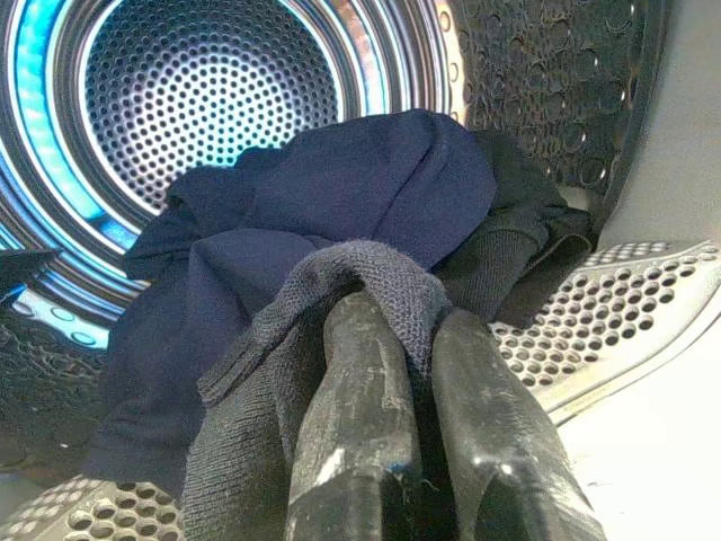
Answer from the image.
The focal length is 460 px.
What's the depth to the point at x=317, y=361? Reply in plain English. The depth is 3.8 inches.
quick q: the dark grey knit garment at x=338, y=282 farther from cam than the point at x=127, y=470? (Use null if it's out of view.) No.
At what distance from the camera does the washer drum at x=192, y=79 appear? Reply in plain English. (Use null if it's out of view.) Close to 23.0 inches.
